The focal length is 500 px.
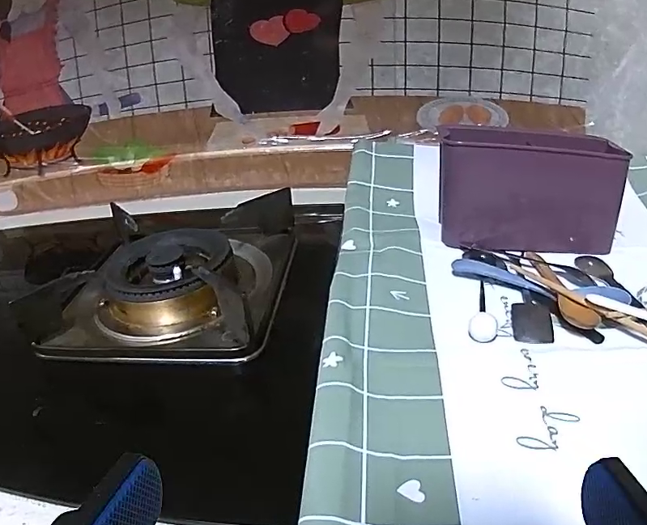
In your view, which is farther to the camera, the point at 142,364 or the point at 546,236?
the point at 546,236

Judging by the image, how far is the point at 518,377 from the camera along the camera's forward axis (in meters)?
0.306

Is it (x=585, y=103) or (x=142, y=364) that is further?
(x=585, y=103)

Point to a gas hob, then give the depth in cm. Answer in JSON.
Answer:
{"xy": [109, 313], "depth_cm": 40.0}

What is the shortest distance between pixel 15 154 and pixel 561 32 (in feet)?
2.652

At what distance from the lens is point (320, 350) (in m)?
0.345

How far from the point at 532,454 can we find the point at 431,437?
60mm

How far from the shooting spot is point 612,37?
52.0 centimetres

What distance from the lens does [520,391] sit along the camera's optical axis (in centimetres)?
29.5

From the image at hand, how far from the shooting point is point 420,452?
10.21 inches

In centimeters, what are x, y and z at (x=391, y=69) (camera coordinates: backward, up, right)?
(-58.4, 24.2, 8.0)

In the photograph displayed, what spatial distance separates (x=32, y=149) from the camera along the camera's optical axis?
67.0cm

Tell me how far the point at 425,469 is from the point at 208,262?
0.248 metres

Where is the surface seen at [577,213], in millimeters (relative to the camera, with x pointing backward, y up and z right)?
(-436, 52, 244)

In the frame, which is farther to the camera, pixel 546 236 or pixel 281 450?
pixel 546 236

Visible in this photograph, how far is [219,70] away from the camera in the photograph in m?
0.603

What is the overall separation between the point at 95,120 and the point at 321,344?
1.690 feet

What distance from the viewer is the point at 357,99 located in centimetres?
60.5
